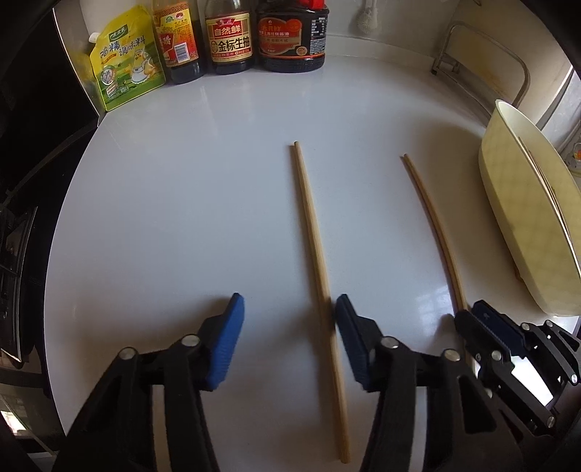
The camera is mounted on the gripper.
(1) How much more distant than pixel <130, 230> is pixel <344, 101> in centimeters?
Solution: approximately 6.7cm
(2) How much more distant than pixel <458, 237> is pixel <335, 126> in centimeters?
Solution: approximately 4.6cm
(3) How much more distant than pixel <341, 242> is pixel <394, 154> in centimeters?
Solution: approximately 3.6cm
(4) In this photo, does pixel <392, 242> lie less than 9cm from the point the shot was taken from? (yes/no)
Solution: no
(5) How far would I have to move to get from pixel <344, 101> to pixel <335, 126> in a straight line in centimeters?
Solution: approximately 5.6cm
